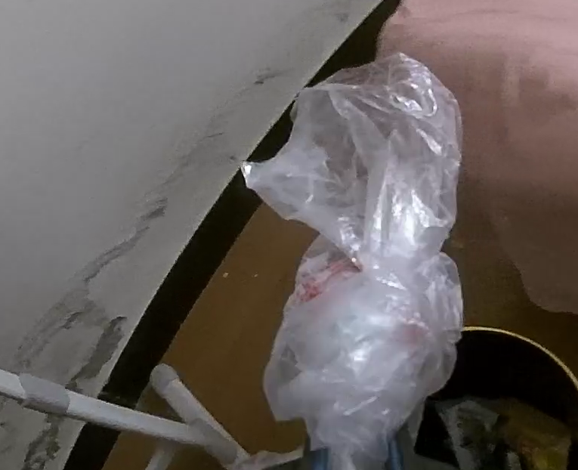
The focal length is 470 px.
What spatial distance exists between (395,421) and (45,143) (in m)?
0.816

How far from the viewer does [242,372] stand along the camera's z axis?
84.7 centimetres

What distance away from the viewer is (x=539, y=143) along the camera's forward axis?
30.2 cm

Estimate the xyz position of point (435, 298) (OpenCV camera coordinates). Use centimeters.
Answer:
(3.6, 1.5, 11.0)

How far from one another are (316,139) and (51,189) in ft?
2.468

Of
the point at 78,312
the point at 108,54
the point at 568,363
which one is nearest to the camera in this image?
the point at 568,363

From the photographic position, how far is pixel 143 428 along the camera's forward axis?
25.56 inches

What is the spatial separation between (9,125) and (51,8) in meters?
0.209

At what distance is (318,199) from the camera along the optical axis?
0.145 meters

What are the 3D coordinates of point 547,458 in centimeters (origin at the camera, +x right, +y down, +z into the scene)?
(27.9, 23.7, 40.3)

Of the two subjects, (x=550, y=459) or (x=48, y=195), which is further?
(x=48, y=195)

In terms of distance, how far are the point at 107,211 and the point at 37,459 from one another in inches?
22.63

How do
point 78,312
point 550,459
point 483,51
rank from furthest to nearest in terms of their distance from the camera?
point 78,312, point 550,459, point 483,51

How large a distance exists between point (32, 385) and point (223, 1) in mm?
757

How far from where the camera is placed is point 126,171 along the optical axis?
2.792 ft

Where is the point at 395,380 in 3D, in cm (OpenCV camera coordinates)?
(2.3, 3.2, 9.6)

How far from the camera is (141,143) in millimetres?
854

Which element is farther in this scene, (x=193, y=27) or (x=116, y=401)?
(x=116, y=401)

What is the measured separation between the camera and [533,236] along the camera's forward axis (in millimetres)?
353

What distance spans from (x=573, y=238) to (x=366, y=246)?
0.924ft

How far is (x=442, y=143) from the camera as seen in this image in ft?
0.432

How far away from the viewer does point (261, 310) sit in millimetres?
894

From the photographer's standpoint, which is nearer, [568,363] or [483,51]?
[483,51]
